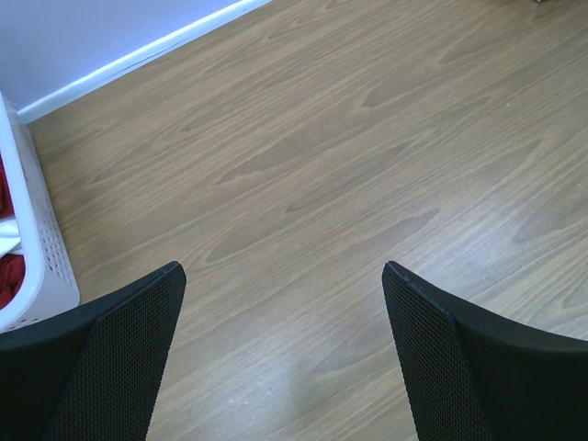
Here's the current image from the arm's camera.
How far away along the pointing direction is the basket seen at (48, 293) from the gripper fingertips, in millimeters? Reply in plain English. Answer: Depth-wise, along the approach, the basket seen at (48, 293) lies in front of the fingers by 60 millimeters.
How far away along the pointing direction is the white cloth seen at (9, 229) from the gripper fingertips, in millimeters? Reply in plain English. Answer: Depth-wise, along the approach, the white cloth seen at (9, 229) lies in front of the fingers by 137 millimeters.
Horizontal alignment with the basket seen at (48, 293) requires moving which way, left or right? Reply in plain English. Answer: To reach the basket seen at (48, 293), the hand has to go left.
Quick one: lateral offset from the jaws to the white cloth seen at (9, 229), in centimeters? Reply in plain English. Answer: With respect to the gripper tips, the lateral displacement of the white cloth seen at (9, 229) is 27.2 centimeters to the left.
